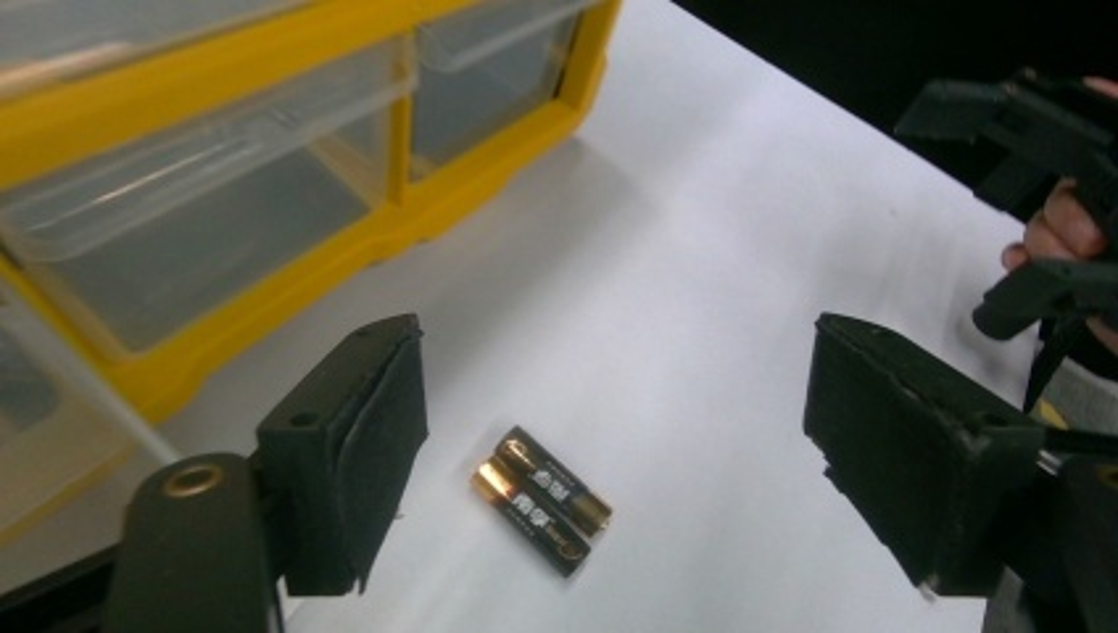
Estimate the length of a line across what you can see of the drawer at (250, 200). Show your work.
Physical size ≈ 11.5 cm
Endpoints: (37, 285), (387, 146)
Size in the image = √((387 - 37)² + (285 - 146)²) = 377 px
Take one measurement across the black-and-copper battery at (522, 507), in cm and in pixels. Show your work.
Physical size ≈ 4.9 cm
Endpoints: (480, 466), (580, 563)
Size in the image = √((580 - 480)² + (563 - 466)²) = 139 px
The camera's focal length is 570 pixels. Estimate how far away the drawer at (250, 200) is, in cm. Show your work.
Depth = focal length · physical size / size in the image = 570 · 11.5 / 377 = 17.4 cm
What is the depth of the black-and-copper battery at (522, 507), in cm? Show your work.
Depth = focal length · physical size / size in the image = 570 · 4.9 / 139 = 20.1 cm
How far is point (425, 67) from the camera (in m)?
0.187
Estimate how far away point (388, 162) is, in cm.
22.5
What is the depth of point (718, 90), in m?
0.404
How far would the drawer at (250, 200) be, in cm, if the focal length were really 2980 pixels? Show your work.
Depth = focal length · physical size / size in the image = 2980 · 11.5 / 377 = 90.9 cm
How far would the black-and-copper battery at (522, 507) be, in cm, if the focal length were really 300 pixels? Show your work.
Depth = focal length · physical size / size in the image = 300 · 4.9 / 139 = 10.6 cm
